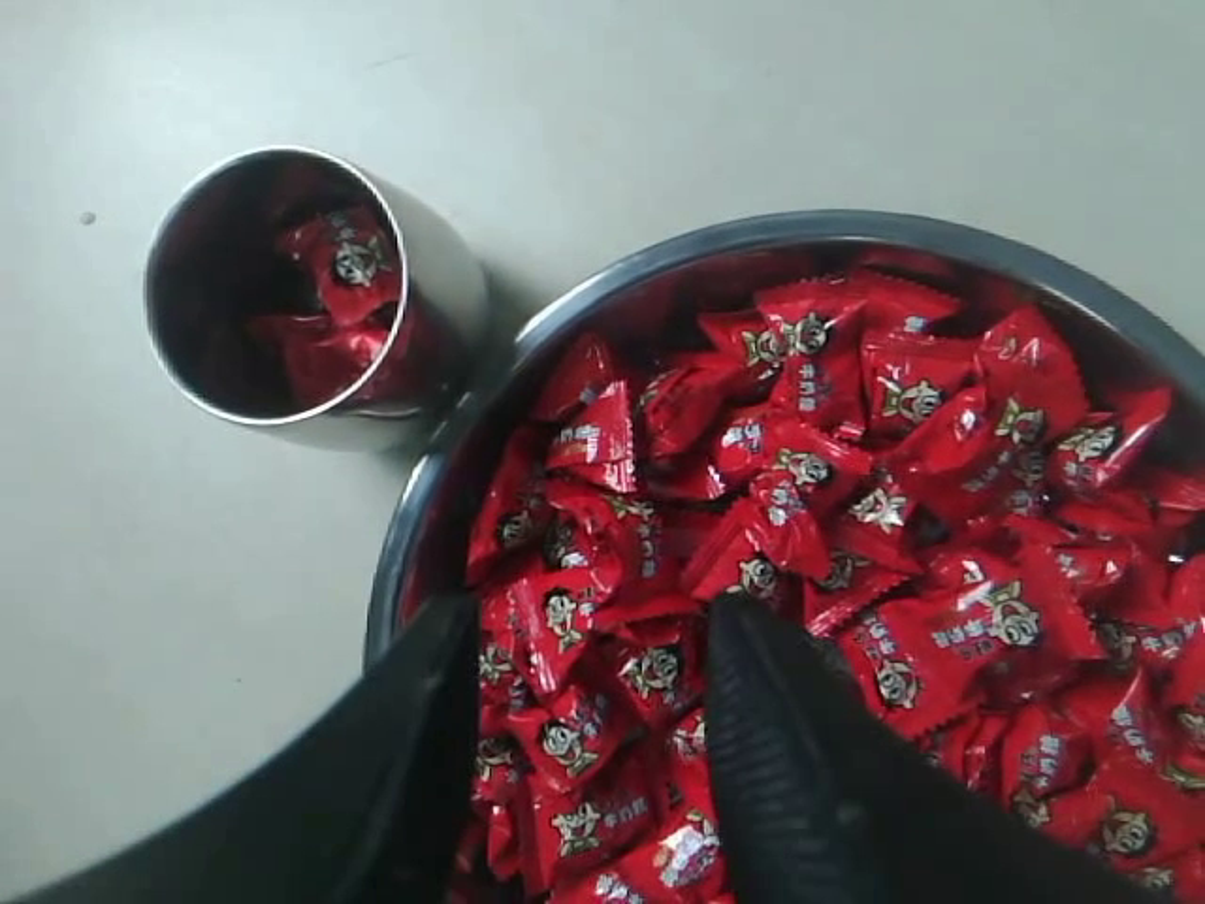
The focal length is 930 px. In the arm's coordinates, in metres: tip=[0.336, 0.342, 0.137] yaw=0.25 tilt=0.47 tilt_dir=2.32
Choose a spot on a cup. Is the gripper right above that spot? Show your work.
Cup: at (219, 274)
Spot straight below the gripper: (698, 564)
Offset right in the picture ~ -0.122 m
Offset up in the picture ~ 0.071 m
Picture right, in the arm's axes = (cos(yaw), sin(yaw)) = (cos(0.25), sin(0.25)) = (0.969, 0.247)
Picture up, in the arm's axes = (-sin(yaw), cos(yaw)) = (-0.247, 0.969)
Move = offset right * picture right + offset up * picture up = -0.122 * (0.969, 0.247) + 0.071 * (-0.247, 0.969) = (-0.136, 0.039) m
New position = tip + move = (0.336, 0.342) + (-0.136, 0.039) = (0.200, 0.381) m
Distance to move = sqrt((-0.136)**2 + 0.039**2) = 0.141 m
Lined up (within 0.02 m)? 0.141 >= 0.02, so no
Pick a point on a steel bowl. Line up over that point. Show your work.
Steel bowl: at (633, 302)
Spot straight below the gripper: (698, 564)
Offset right in the picture ~ -0.019 m
Offset up in the picture ~ 0.068 m
Picture right, in the arm's axes = (cos(yaw), sin(yaw)) = (cos(0.25), sin(0.25)) = (0.969, 0.247)
Picture up, in the arm's axes = (-sin(yaw), cos(yaw)) = (-0.247, 0.969)
Move = offset right * picture right + offset up * picture up = -0.019 * (0.969, 0.247) + 0.068 * (-0.247, 0.969) = (-0.035, 0.061) m
New position = tip + move = (0.336, 0.342) + (-0.035, 0.061) = (0.301, 0.403) m
Distance to move = sqrt((-0.035)**2 + 0.061**2) = 0.070 m
Lined up already (within 0.02 m)? 0.070 >= 0.02, so no
